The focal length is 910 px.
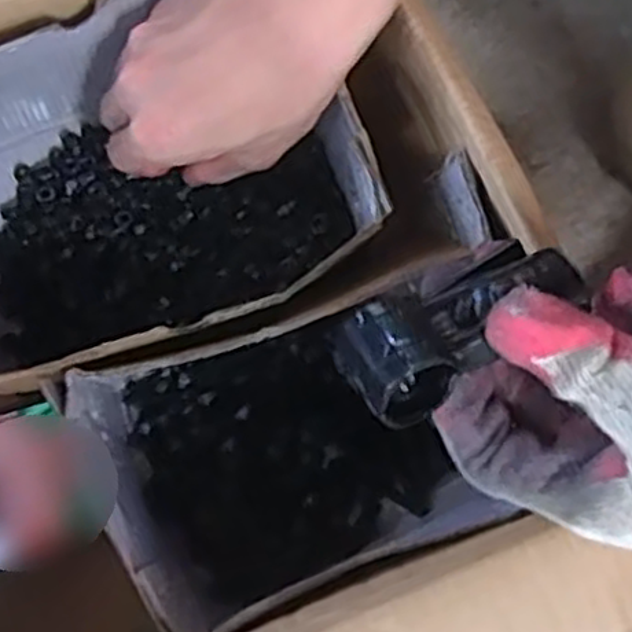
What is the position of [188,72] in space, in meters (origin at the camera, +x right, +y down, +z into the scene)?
(-0.053, -0.101, 0.369)

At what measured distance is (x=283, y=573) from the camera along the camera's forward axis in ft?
1.44

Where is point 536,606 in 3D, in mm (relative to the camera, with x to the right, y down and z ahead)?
(79, 104, 338)

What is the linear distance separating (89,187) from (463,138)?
20.1 cm

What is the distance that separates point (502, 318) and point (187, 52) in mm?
175

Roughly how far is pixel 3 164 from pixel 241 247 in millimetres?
143

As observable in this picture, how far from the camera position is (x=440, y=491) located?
17.74 inches

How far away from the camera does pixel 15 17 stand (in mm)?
400

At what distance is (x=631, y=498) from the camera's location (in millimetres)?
293

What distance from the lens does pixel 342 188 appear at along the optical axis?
0.45 m

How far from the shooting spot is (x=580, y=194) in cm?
52.5

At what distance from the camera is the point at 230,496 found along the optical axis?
44.2 centimetres

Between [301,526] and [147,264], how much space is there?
151 mm

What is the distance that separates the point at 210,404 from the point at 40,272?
110mm

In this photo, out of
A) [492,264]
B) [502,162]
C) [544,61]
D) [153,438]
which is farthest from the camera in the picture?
[544,61]

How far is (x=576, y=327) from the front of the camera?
0.930 feet

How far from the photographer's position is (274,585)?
1.437 feet

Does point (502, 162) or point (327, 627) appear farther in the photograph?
point (502, 162)

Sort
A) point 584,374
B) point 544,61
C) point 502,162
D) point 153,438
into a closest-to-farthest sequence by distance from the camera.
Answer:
point 584,374 → point 502,162 → point 153,438 → point 544,61

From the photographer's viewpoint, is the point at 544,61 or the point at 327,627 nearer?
the point at 327,627

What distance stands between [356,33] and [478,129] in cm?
6.4

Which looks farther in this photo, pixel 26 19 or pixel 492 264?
pixel 26 19

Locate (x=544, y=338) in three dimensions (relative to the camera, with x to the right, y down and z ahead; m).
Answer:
(0.070, 0.007, 0.286)
